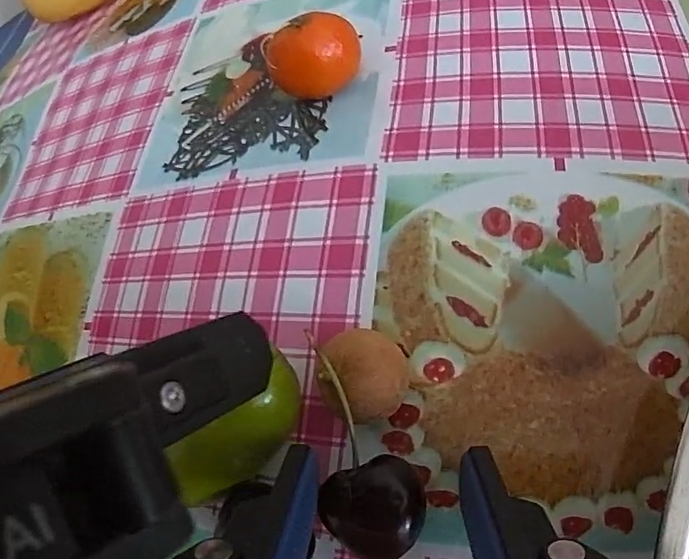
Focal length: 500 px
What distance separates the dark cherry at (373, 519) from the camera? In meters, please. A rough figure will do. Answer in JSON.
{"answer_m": 0.11}
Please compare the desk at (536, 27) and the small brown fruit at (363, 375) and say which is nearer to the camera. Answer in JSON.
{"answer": "small brown fruit"}
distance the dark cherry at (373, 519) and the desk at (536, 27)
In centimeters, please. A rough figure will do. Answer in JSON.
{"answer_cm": 19}
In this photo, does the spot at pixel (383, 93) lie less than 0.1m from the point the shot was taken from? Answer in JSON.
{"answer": false}
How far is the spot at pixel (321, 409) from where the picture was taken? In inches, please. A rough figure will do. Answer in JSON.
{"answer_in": 6}
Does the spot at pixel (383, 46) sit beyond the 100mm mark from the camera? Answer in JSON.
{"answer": true}
